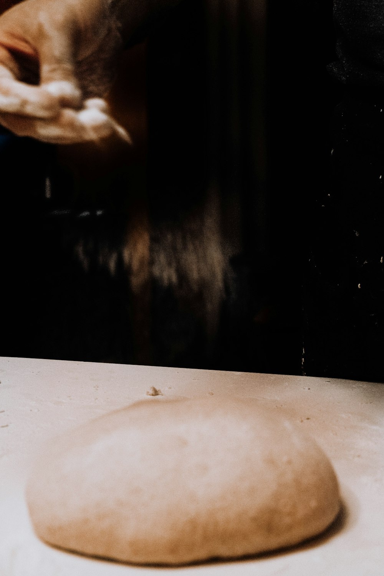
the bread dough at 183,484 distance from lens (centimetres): 62.1
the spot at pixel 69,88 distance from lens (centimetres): 86.7
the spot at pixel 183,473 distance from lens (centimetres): 62.6
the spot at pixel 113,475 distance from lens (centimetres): 63.0
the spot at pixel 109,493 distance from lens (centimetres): 62.2
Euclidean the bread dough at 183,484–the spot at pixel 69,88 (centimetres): 45.6
